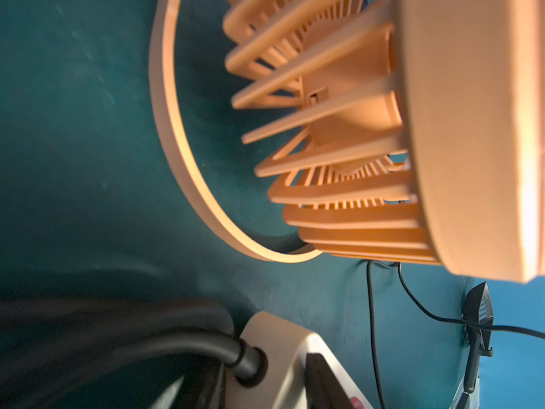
<question>What vertical jog, in the gripper's own frame, puts the fingertips in line with the cream power strip seen at (284, 345), in mm? Use a full sentence.</question>
<answer>Aligning the fingers with the cream power strip seen at (284, 345), as seen in the wrist camera, takes a vertical move of 8 millimetres up.</answer>
<question>how far left or right do the fingers have to go to be in line with the cream power strip seen at (284, 345)
(Unit: mm) Use a full sentence.</question>
<answer>Laterally, the cream power strip seen at (284, 345) lies away from the gripper tips by 6 millimetres right.</answer>
